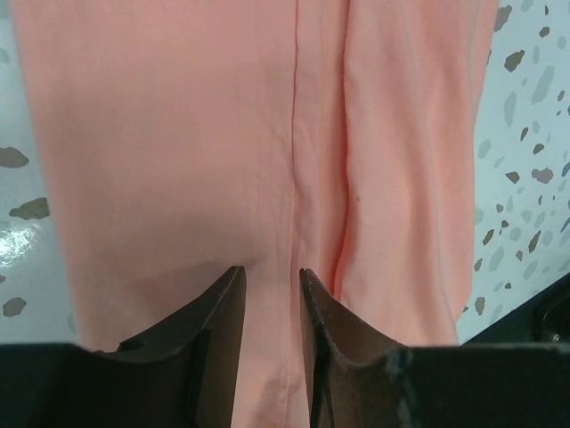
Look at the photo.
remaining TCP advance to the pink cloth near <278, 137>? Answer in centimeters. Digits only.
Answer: 5.4
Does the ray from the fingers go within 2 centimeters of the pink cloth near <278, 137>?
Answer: no
